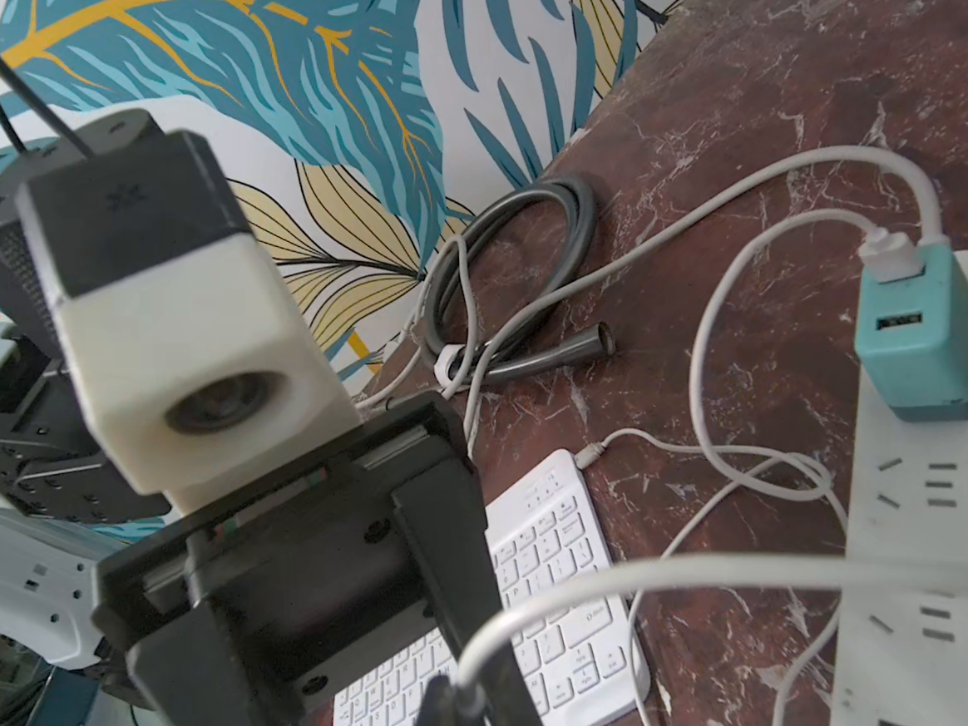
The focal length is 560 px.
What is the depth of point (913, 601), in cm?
18.3
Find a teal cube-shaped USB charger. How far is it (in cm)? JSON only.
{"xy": [920, 318], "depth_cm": 18.0}
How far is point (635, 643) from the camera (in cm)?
26.8
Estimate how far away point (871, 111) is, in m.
0.323
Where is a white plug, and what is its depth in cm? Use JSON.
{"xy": [886, 252], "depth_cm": 18.1}
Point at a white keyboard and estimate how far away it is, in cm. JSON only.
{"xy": [543, 532], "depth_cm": 34.6}
